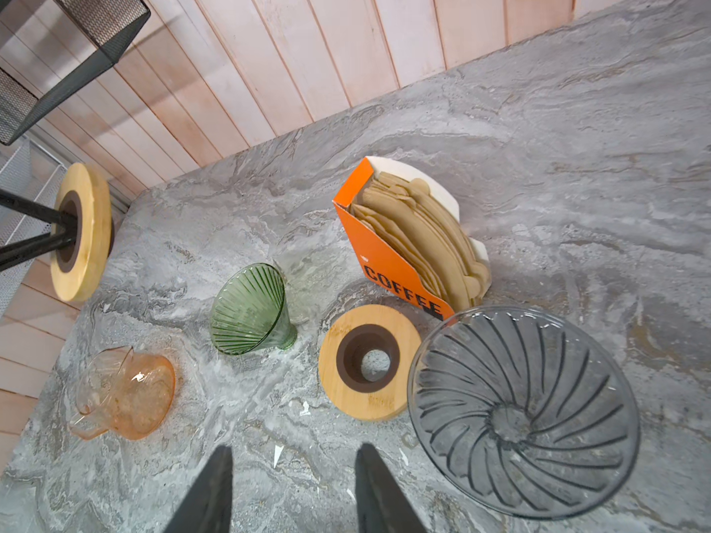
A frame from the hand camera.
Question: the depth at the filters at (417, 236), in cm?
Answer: around 29.8 cm

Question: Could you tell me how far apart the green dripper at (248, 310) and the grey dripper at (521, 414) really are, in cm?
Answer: around 26.5 cm

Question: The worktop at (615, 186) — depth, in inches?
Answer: around 13.4 in

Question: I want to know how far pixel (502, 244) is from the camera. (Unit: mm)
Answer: around 350 mm

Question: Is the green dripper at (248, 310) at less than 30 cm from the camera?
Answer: no

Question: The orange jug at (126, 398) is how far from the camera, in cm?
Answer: around 37.3 cm

